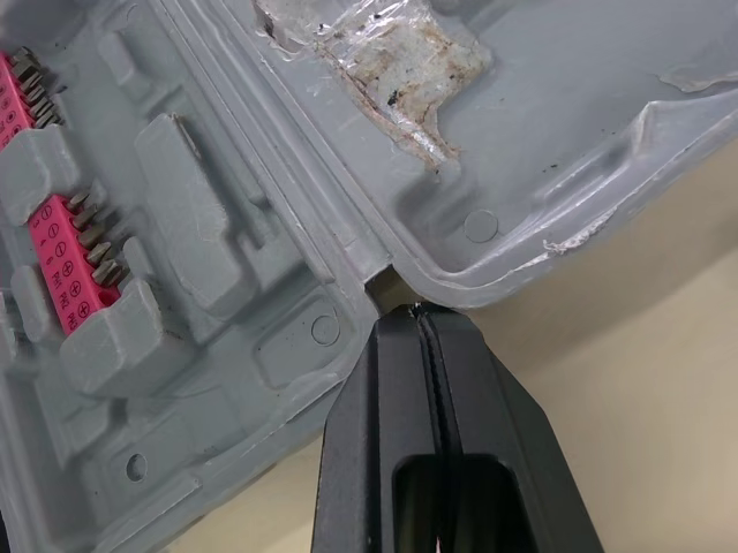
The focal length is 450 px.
Q: What's the camera's distance to pixel (205, 438)? Round it. Reply in plain English.
A: Close to 5 inches.
Q: For this image, determine the depth of pixel (653, 257). Round it. Reply in plain English.
A: Its depth is about 4 inches.
Q: How far does pixel (138, 414) lie from the point of view of this shot? Round it. Reply in plain English.
A: Somewhere near 5 inches.
Q: the depth at pixel (248, 433)? Round it. Reply in plain English.
A: Estimated at 5 inches.
Q: Now find how far pixel (653, 257) is from pixel (595, 365). Round it. Reply in plain English.
A: My estimate is 1 inch.
Q: At what distance from the camera does pixel (157, 195) appear? Round it. Reply in plain English.
A: About 5 inches from the camera.
